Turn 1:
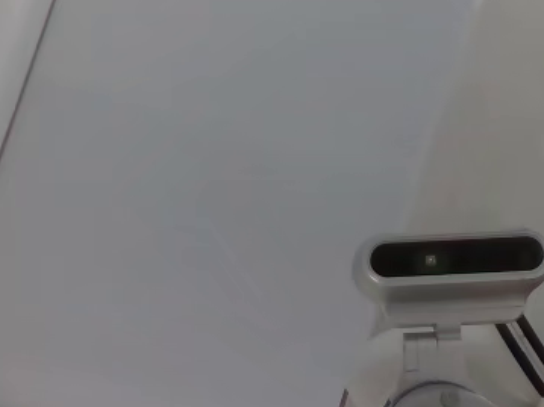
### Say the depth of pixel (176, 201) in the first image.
About 84.1 cm.

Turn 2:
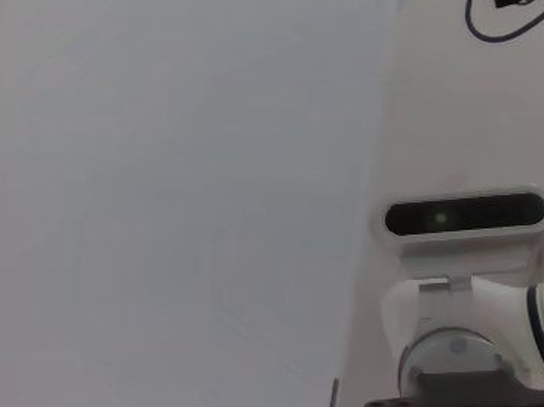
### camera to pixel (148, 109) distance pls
Pixel (148, 109) sits about 82.8 cm away.

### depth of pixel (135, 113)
Depth: 83.0 cm.

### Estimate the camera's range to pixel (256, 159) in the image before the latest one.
Somewhere near 83.3 cm.

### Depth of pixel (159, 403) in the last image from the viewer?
Estimated at 81.5 cm.

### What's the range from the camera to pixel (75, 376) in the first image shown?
It's roughly 84.3 cm from the lens.

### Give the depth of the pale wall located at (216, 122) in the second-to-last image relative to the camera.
Maybe 84.1 cm.

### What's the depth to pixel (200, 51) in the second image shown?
82.5 cm.

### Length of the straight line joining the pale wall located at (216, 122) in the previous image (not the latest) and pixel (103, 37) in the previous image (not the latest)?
About 13.6 cm, straight-line.

